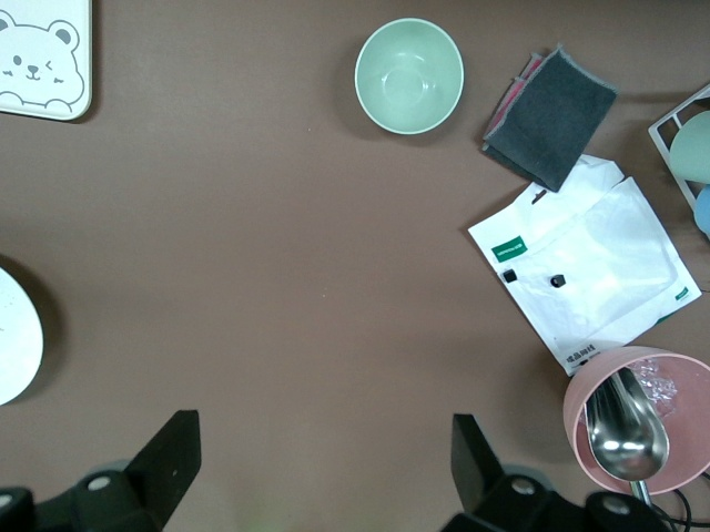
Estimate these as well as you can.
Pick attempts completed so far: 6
### what depth is the surface at 239,288 at
Use a full sentence.
The range from the camera to the surface at 239,288 is 56.9 centimetres.

### Can you estimate how far the surface at 466,19 is from the spoon at 632,433? Use a full sentence.
The estimated distance from the surface at 466,19 to the spoon at 632,433 is 55.7 centimetres.

### Depth of the spoon at 632,433 from the viewer? Use a full sentence.
The depth of the spoon at 632,433 is 54.5 centimetres.

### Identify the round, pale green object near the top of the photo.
It is an empty bowl.

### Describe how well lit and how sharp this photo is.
The photo is evenly lit and mostly in clear focus, with soft shadows.

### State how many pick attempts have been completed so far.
6 pick attempts

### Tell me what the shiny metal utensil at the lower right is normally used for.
Scooping or serving food

### Camera distance of the surface at 550,30? Use a full sentence.
From where the picture was taken, the surface at 550,30 is about 50.8 centimetres away.

